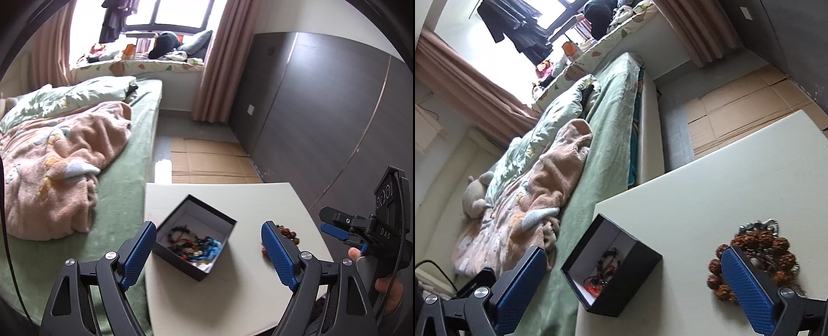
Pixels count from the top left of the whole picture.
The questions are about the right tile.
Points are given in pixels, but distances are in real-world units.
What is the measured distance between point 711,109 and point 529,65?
2.28 m

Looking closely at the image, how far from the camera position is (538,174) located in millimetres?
611

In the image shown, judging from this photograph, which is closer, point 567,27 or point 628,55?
point 628,55

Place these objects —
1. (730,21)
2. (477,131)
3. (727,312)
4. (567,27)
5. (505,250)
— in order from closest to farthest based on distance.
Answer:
(727,312) → (505,250) → (730,21) → (567,27) → (477,131)

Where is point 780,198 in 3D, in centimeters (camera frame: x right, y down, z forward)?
(18.8, 3.2, 19.3)

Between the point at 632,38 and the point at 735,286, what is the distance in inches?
68.37

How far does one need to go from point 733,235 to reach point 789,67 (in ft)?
3.54

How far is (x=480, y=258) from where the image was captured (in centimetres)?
82.5

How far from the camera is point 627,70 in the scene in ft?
3.76

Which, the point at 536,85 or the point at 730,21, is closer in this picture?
the point at 730,21

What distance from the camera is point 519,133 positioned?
2093 millimetres

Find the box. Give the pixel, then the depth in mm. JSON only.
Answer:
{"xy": [630, 281], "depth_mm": 240}

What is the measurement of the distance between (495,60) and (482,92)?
49.4 centimetres

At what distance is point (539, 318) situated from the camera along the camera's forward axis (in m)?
0.33

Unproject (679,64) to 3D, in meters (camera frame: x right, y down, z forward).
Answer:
(0.470, -0.881, 1.557)

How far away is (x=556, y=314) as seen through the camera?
0.31m

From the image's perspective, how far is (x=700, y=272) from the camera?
0.21 metres

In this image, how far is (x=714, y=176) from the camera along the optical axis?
11.24 inches
